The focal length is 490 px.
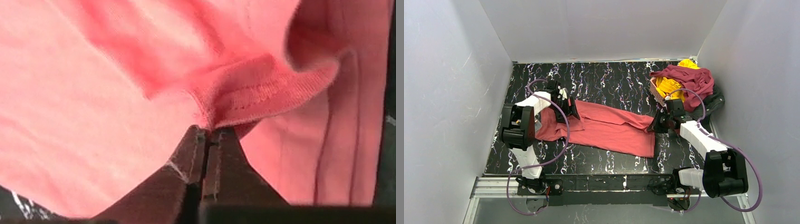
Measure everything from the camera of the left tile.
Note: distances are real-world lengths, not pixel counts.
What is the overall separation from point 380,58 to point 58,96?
0.165 m

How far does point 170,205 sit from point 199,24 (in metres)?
0.092

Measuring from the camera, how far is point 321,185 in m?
0.191

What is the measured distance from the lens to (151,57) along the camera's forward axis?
0.184 metres

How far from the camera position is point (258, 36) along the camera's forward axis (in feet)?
0.477

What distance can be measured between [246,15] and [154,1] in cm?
4.0

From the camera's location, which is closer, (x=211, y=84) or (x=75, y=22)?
(x=211, y=84)

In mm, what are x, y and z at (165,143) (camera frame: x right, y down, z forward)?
(-15, 14, 231)

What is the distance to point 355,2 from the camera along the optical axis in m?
0.152

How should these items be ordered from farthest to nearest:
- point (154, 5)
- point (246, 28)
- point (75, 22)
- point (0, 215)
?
point (0, 215)
point (75, 22)
point (154, 5)
point (246, 28)

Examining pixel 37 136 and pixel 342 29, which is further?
pixel 37 136

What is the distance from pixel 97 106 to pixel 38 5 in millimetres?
55

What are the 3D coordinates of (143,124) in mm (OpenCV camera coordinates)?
(-25, 5, 232)

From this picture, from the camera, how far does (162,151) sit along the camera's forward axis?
0.235 meters

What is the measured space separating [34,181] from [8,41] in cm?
9.0

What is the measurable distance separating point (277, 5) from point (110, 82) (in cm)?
11.4

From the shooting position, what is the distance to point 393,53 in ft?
0.514

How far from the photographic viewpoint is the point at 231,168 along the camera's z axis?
10.4cm

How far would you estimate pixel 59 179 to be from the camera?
0.289 m

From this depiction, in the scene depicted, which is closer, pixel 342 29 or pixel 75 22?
pixel 342 29

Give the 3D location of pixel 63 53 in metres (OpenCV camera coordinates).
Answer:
(-0.065, -0.028, 0.238)

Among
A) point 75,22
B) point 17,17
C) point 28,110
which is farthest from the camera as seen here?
point 28,110

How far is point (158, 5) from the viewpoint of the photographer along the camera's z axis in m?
0.168
